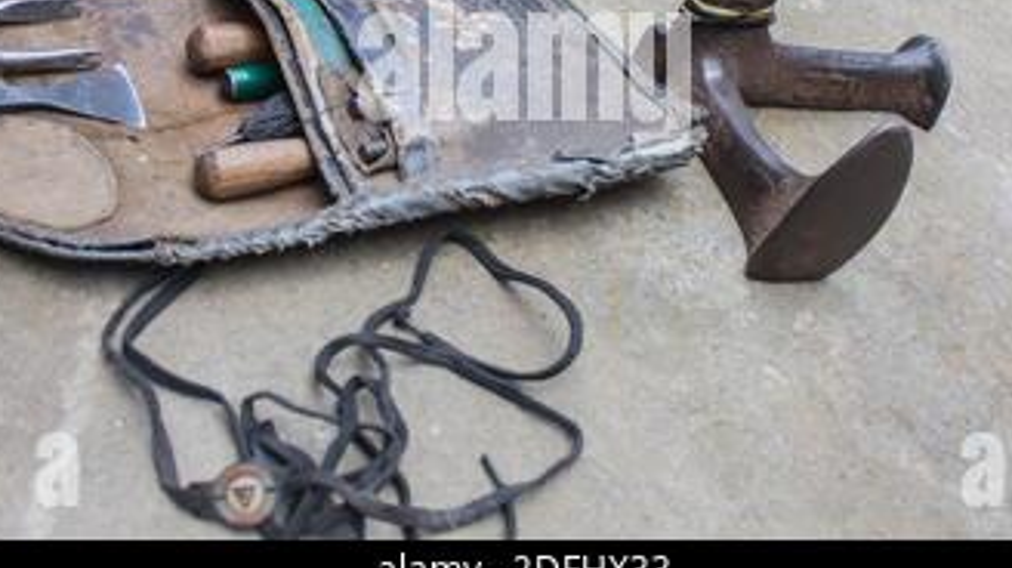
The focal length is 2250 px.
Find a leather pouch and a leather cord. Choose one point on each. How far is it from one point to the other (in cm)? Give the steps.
Leather pouch: pixel (337, 91), depth ≈ 87.9 cm
Leather cord: pixel (347, 418), depth ≈ 79.2 cm
Difference across the image ≈ 11.6 cm
Depth difference = 87.9 - 79.2 = 8.7 cm
Straight-line distance = sqrt(difference across the image^2 + depth difference^2) = sqrt(11.6^2 + 8.7^2) = 14.5 cm
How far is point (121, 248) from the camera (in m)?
0.82
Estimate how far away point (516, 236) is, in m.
0.89
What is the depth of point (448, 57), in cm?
90.0
